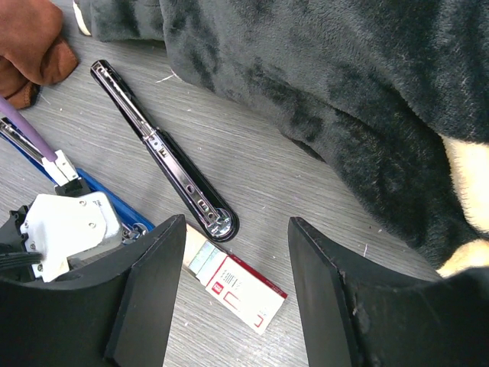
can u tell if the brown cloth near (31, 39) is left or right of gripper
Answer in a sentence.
The lateral correction needed for the brown cloth near (31, 39) is to the left.

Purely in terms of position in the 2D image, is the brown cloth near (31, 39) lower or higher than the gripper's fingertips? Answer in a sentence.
The brown cloth near (31, 39) is higher in the 2D image.

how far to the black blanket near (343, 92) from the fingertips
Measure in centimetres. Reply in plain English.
Straight-line range from the fingertips to the black blanket near (343, 92): 9.9 cm.

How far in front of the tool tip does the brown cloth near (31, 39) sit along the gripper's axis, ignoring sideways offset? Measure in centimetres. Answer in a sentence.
Ignoring sideways offset, the brown cloth near (31, 39) is ahead of the fingertips along the gripper's pointing direction by 30.7 cm.

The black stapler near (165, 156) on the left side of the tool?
Yes

